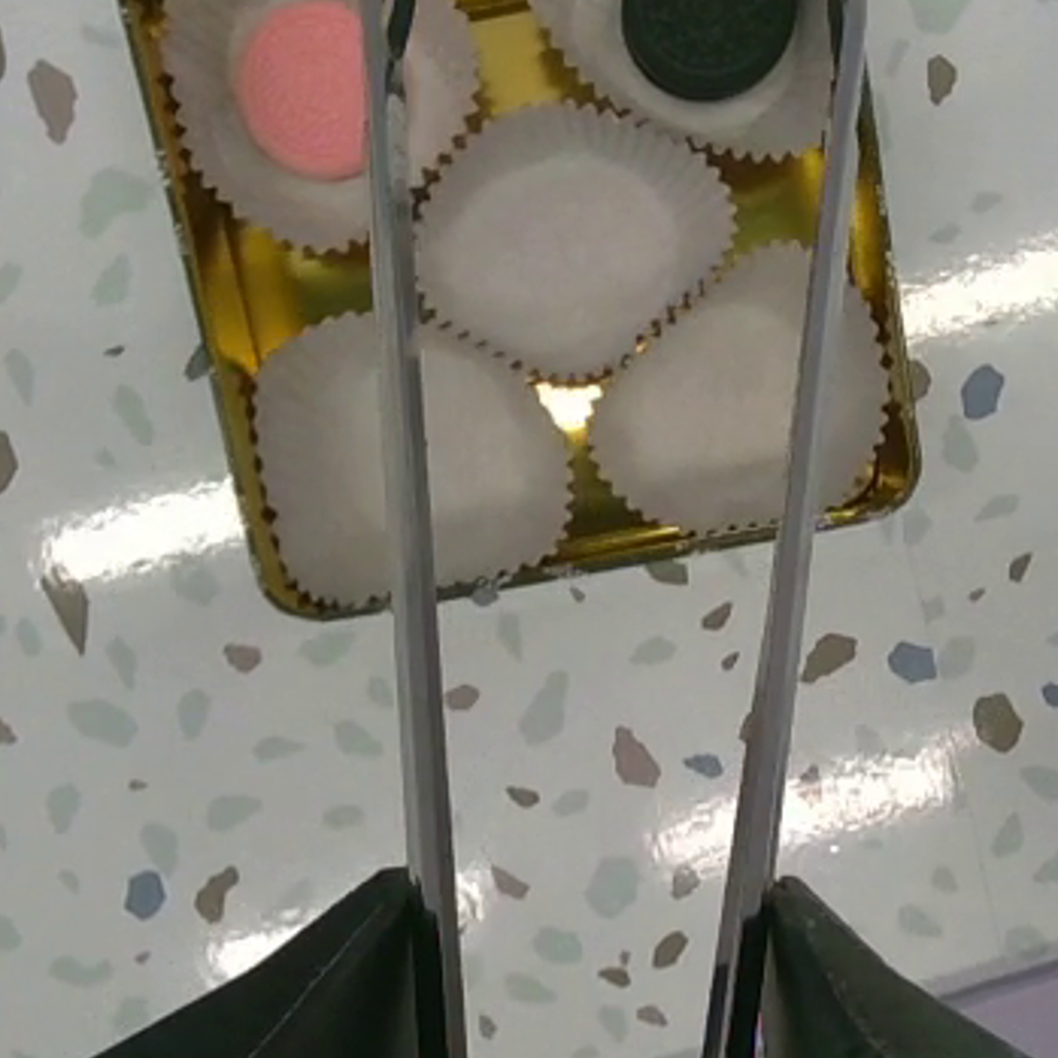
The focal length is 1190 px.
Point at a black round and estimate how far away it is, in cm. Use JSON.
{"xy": [707, 22], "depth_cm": 30.1}
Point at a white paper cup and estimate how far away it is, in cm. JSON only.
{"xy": [571, 219], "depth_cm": 30.6}
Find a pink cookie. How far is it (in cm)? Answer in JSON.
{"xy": [304, 74], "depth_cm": 30.8}
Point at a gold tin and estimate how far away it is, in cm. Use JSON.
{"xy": [262, 292], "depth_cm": 31.2}
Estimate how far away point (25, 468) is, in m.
0.34
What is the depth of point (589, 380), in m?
0.31
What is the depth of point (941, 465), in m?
0.35
